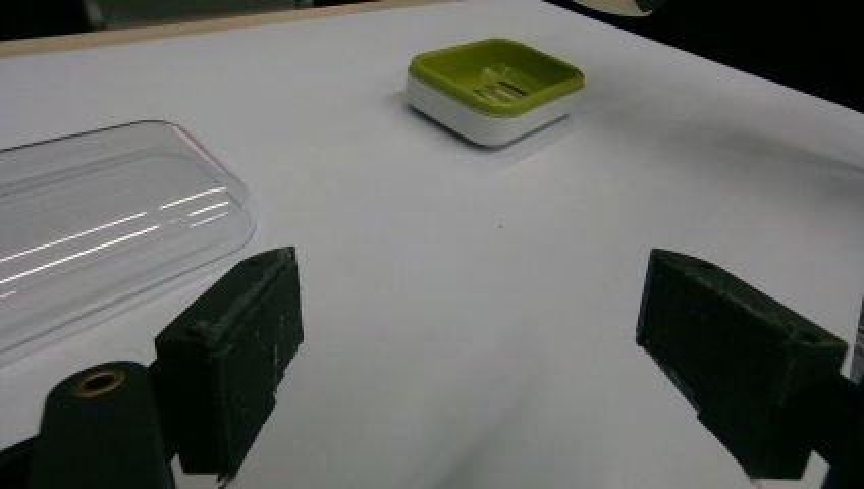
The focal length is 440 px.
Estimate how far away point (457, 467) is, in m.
0.156
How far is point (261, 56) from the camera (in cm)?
36.8
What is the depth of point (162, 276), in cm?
19.3
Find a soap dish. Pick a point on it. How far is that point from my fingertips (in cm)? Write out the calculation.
Where the fingertips would meet: pixel (469, 274), depth ≈ 11.4 cm
Soap dish: pixel (506, 106), depth ≈ 29.0 cm
Forward = object depth - fingertip depth = 29.0 - 11.4 = 17.6 cm
Right of the fingertips ≈ 3.9 cm
Down from the fingertips ≈ -9.8 cm
Distance = sqrt(forward^2 + right^2 + down^2) = sqrt(17.6^2 + 3.9^2 + (-9.8)^2) = 20.5 cm
